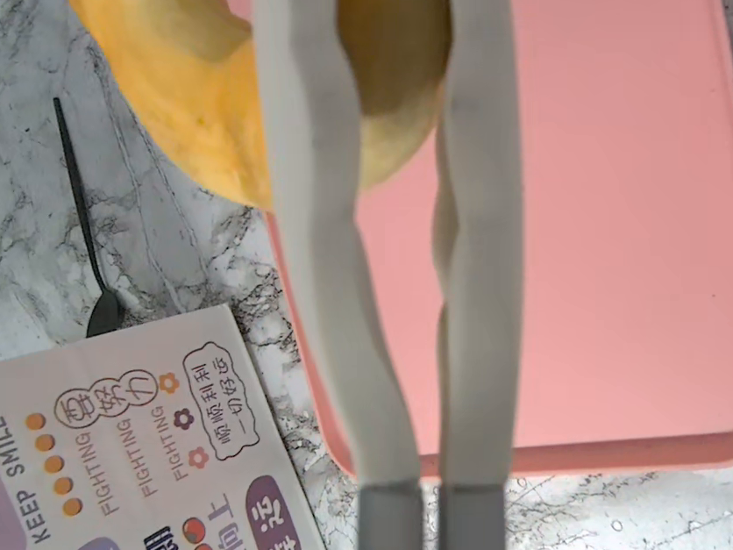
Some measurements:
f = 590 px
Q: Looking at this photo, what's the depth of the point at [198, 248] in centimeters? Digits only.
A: 46.4
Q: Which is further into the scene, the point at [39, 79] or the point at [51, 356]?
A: point at [39, 79]
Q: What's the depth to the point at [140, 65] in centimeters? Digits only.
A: 11.9
